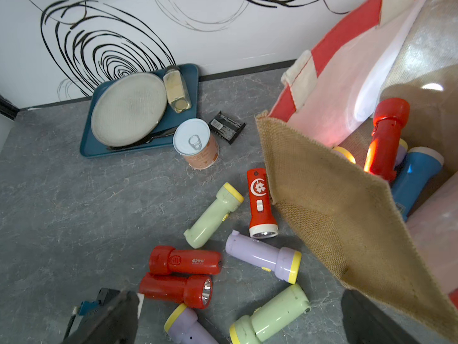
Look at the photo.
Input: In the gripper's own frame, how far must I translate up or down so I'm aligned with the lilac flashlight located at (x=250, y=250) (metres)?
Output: Go 0.156 metres down.
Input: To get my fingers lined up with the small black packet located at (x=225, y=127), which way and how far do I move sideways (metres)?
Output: Roughly 0.038 metres left.
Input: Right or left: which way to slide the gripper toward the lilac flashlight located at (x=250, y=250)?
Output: Right, that's it.
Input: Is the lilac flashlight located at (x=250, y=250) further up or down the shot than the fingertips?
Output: In the shot, the lilac flashlight located at (x=250, y=250) appears further up.
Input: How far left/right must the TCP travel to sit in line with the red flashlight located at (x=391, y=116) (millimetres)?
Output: Approximately 225 millimetres right.
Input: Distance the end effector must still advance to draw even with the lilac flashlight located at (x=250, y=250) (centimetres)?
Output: It's 19.3 centimetres.
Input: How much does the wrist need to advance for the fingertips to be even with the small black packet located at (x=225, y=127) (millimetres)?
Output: 392 millimetres.
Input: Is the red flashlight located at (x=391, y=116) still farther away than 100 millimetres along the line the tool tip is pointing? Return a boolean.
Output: True
